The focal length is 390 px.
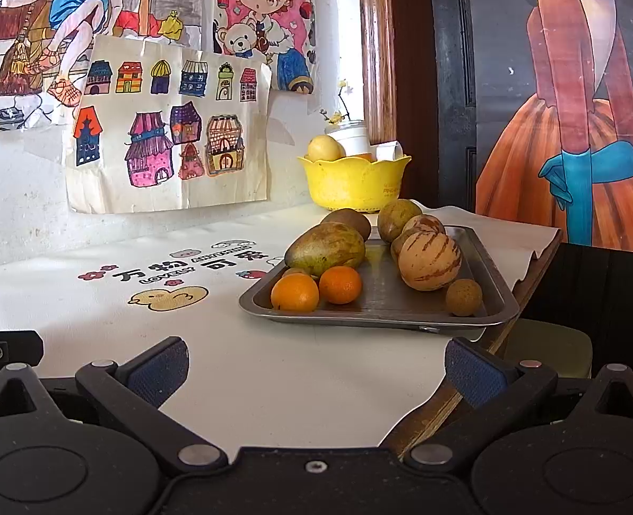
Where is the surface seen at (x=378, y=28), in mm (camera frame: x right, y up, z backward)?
(130, 477, -724)

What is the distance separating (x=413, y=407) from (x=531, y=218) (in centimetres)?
82.4

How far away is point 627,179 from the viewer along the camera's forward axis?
67.9 cm

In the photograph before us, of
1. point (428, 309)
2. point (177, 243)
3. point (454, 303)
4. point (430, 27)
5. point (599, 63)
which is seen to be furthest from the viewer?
point (430, 27)

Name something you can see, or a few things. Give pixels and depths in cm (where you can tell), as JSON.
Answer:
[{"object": "white surface cover", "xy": [259, 373], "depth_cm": 22.0}, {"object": "scalloped plastic bowl", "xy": [355, 184], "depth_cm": 65.9}, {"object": "grey metal tray", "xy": [381, 309]}]

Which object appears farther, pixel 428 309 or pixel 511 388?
pixel 428 309

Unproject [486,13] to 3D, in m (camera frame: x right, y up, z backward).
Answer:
(0.414, 0.589, -0.766)

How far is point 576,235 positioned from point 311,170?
0.635 meters

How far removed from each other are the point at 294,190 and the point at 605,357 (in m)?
0.871

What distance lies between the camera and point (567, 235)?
2.622 feet

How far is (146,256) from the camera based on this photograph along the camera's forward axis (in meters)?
0.456

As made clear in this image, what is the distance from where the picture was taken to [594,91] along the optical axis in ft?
2.210

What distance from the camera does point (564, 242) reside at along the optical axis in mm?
807

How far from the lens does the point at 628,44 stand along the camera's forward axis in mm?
585

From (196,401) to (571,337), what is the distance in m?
0.815

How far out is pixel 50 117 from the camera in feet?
1.365

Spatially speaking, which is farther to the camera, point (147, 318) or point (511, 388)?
point (147, 318)

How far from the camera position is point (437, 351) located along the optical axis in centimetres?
23.5
